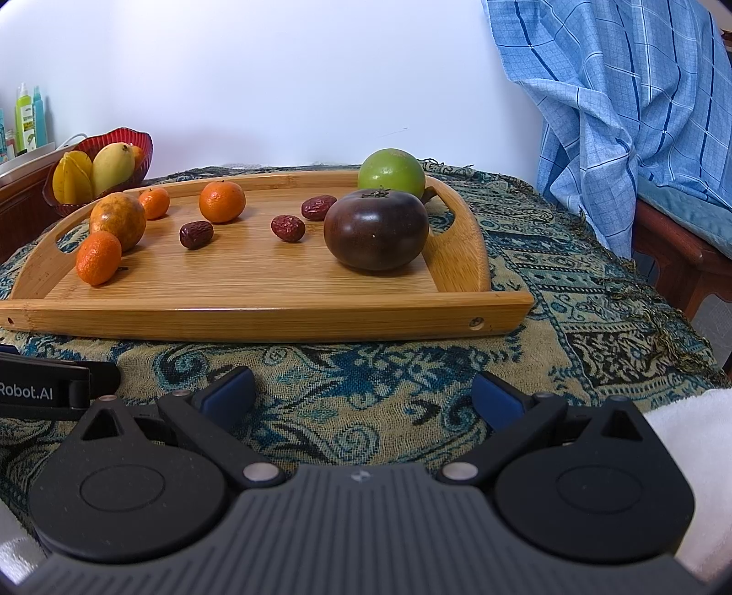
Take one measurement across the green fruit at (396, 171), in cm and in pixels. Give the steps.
Real span ≈ 5.4 cm
Edge pixels: (361, 166), (425, 176)
Span in pixels = sqrt((425 - 361)^2 + (176 - 166)^2) = 65 px
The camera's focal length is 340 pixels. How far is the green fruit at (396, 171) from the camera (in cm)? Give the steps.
Distance = focal length * real span / span in pixels = 340 * 5.4 / 65 = 28.2 cm
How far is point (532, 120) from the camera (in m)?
0.59
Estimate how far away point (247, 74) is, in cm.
54.1
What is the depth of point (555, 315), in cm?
19.4
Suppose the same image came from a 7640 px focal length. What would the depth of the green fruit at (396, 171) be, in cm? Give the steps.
Distance = focal length * real span / span in pixels = 7640 * 5.4 / 65 = 634.7 cm
